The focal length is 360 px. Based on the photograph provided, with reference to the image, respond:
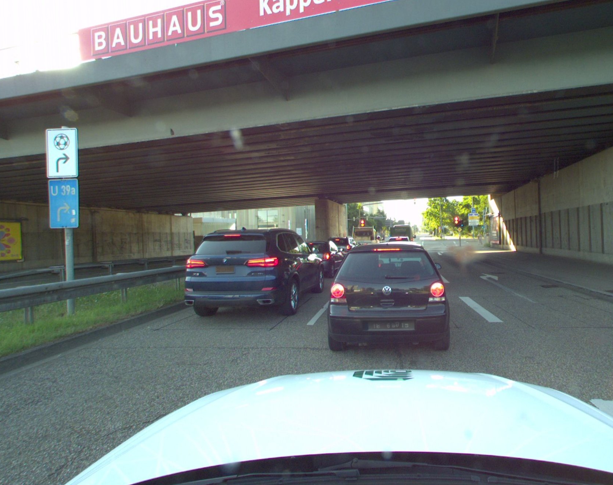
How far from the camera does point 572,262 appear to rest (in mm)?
13445

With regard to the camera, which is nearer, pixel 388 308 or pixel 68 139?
pixel 388 308

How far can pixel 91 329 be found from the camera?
6.48 meters

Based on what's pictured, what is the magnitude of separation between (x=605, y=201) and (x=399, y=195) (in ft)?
65.2

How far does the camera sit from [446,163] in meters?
16.9

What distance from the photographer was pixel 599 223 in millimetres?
12535

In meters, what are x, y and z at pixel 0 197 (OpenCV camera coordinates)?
(-19.92, -3.06, 28.58)

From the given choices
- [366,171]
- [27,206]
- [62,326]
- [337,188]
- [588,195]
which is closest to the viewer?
[62,326]

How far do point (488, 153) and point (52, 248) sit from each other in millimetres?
31502

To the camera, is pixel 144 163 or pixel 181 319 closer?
pixel 181 319

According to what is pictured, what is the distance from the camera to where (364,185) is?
2495 cm

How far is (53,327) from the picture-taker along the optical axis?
6.50m

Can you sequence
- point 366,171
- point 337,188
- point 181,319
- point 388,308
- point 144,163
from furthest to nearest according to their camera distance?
point 337,188 > point 366,171 > point 144,163 > point 181,319 > point 388,308

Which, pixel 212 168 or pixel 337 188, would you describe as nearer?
pixel 212 168

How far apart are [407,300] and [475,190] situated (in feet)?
92.2

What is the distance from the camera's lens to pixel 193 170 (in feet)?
62.2

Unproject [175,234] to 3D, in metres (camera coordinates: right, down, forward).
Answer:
(-14.20, -0.98, 44.23)

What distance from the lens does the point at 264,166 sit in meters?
17.7

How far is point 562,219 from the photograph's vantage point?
1607 centimetres

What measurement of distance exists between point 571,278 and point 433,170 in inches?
421

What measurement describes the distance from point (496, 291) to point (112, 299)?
9.31 meters

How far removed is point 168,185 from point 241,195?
6.40 metres

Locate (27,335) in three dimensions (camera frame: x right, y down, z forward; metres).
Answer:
(-3.89, 1.30, 6.11)
